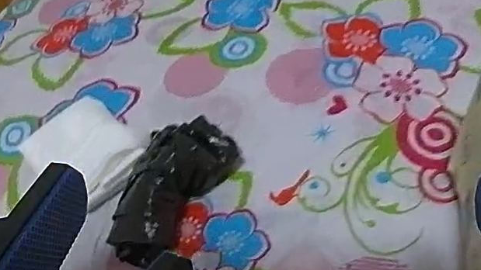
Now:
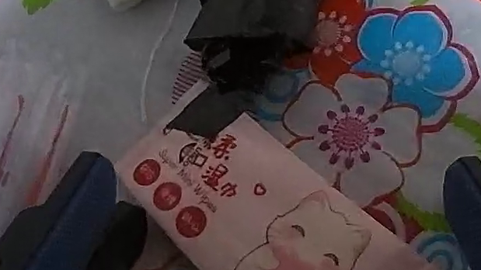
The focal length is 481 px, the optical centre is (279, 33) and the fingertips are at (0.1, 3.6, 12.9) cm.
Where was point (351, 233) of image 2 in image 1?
out of view
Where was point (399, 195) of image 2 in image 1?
out of view
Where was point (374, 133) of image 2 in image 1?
out of view
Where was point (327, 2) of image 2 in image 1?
[187, 212]
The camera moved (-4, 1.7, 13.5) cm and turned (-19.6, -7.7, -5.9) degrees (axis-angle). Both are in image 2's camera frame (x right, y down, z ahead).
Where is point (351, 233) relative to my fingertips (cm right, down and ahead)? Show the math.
Match in image 1: out of view, so can't triangulate
Depth ~ 11.1 cm
Right of the camera ~ 1.8 cm
Down from the camera ~ 5.0 cm
Offset = (right, down, depth) - fingertips = (1.8, 5.0, 11.1) - (0.1, 3.6, 12.9) = (1.7, 1.4, -1.8) cm
Between the fingers? yes
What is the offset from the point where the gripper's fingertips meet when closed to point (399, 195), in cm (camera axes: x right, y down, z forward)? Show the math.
Match in image 1: out of view, so can't triangulate
Depth ~ 12.4 cm
Right of the camera ~ 3.3 cm
Down from the camera ~ 4.4 cm
Offset = (right, down, depth) - fingertips = (3.3, 4.4, 12.4) - (0.1, 3.6, 12.9) = (3.2, 0.8, -0.5) cm
Between the fingers? maybe
